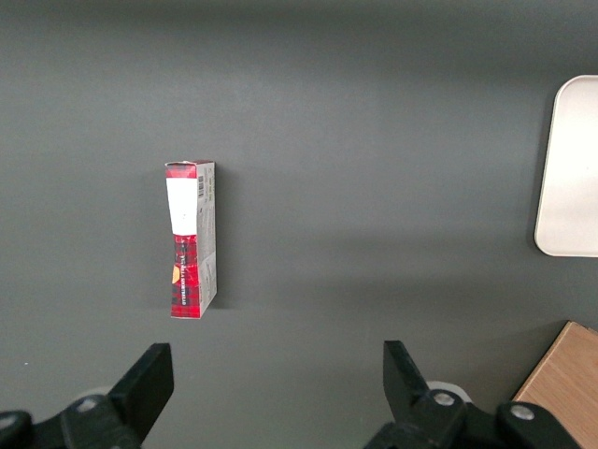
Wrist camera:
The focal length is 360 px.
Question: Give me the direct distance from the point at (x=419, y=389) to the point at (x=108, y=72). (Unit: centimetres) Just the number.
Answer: 56.8

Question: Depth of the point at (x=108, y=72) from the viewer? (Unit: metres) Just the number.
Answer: 0.503

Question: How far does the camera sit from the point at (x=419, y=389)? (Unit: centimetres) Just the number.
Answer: 10.4

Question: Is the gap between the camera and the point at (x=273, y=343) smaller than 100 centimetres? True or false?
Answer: true

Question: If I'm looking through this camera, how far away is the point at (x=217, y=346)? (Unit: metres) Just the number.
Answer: 0.586

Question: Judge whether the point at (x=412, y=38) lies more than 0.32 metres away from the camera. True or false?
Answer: true

